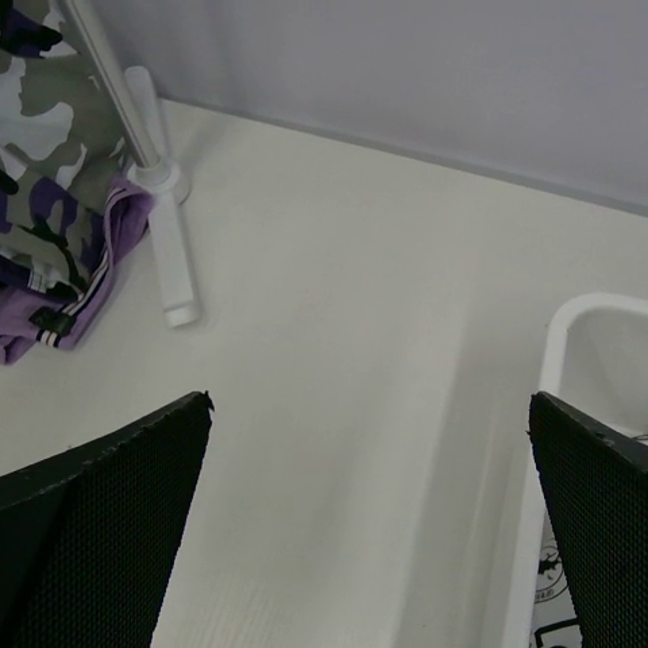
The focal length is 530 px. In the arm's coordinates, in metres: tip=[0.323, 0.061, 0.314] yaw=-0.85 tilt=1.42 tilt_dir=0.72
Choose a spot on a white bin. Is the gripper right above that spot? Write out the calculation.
White bin: pixel (647, 367)
Spot straight below the gripper: (351, 559)
Offset right in the picture ≈ 0.203 m
Offset up in the picture ≈ 0.110 m
Picture right, in the arm's axes = (cos(yaw), sin(yaw)) = (cos(-0.85), sin(-0.85)) = (0.660, -0.751)
Picture up, in the arm's axes = (-sin(yaw), cos(yaw)) = (0.751, 0.660)
Move = offset right × picture right + offset up × picture up = 0.203 × (0.660, -0.751) + 0.110 × (0.751, 0.660) = (0.217, -0.080) m
New position = tip + move = (0.323, 0.061) + (0.217, -0.080) = (0.540, -0.019) m
Distance to move = √(0.217² + (-0.080)²) = 0.231 m
Lined up (within 0.02 m)? 0.231 ≥ 0.02, so no
